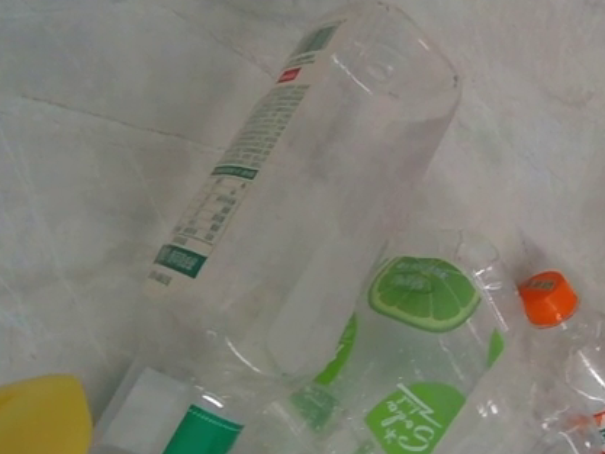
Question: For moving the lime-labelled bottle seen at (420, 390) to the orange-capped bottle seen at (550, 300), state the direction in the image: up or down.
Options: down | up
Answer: up

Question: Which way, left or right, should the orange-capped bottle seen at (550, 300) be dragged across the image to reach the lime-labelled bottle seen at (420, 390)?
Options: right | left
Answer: left

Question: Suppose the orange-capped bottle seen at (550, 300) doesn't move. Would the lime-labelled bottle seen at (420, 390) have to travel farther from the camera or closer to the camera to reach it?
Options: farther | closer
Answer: farther

